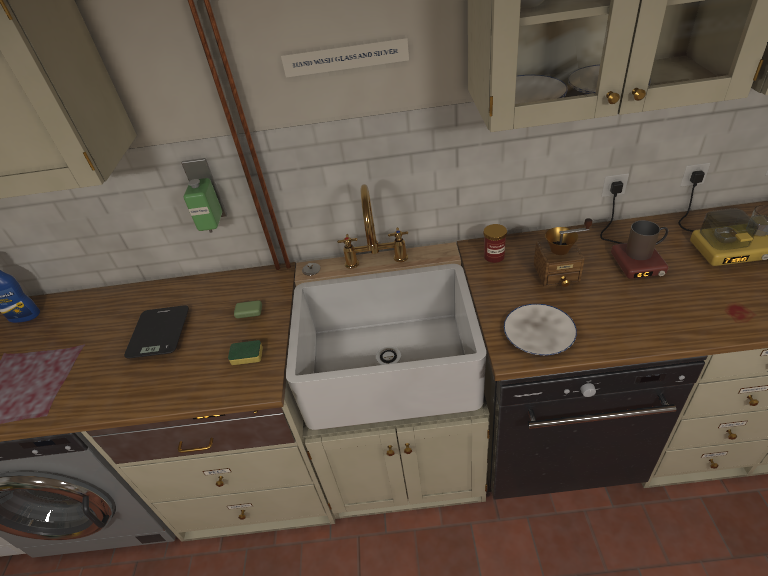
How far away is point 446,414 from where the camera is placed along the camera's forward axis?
1.688m

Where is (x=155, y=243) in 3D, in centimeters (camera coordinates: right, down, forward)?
(-82.3, -16.0, 184.2)

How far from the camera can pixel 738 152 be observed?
5.734 ft

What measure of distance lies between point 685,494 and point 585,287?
1.038 m

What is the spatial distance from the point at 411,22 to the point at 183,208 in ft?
3.132

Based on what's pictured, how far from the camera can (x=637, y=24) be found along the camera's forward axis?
3.828ft

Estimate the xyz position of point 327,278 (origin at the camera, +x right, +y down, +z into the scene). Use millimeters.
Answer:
(-202, -34, 1831)

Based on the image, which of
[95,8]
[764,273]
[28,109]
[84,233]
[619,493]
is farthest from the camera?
[619,493]

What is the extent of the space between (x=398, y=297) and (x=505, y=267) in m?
0.396

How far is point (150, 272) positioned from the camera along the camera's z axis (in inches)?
75.87

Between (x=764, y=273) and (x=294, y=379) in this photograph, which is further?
(x=764, y=273)

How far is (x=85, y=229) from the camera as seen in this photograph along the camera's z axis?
70.24 inches

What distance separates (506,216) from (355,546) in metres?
1.400

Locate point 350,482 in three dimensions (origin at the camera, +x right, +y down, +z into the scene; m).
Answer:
(-0.123, 0.716, 1.882)

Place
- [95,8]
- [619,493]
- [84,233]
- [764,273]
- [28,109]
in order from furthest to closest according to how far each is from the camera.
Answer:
[619,493] → [84,233] → [764,273] → [95,8] → [28,109]

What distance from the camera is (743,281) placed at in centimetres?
159.8

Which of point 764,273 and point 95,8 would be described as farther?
point 764,273

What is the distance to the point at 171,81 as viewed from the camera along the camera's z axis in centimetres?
147.8

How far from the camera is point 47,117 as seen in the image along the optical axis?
122.0cm

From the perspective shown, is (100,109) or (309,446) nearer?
(100,109)

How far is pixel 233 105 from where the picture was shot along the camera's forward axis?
153.5 centimetres

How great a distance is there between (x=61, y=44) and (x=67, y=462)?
1.250 m

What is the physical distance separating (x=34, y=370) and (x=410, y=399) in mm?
1220
